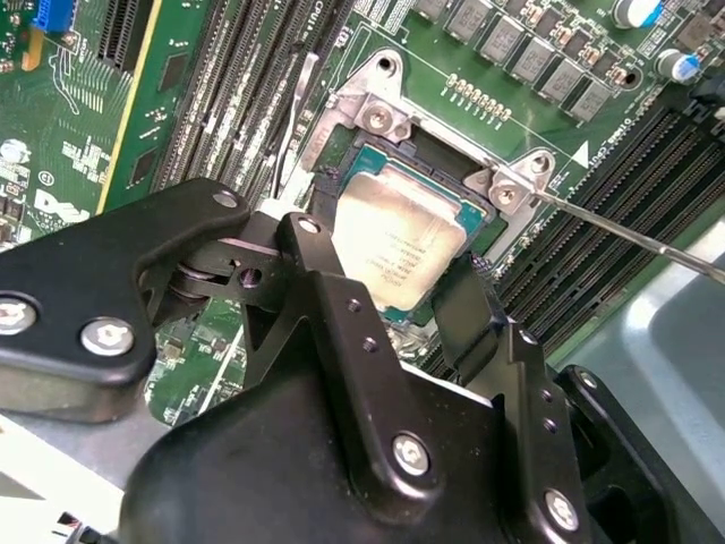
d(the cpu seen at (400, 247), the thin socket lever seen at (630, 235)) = 0.068 m
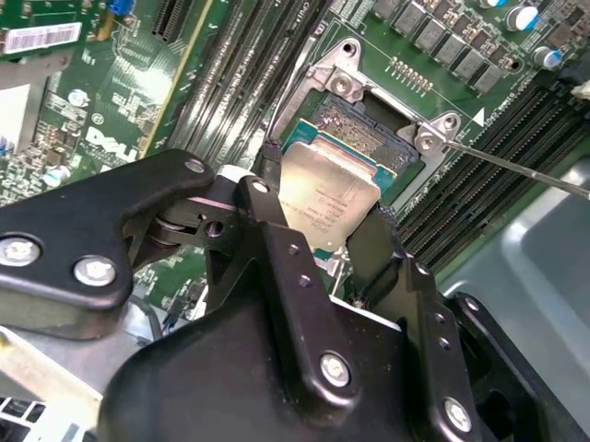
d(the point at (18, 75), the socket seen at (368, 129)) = 0.131 m
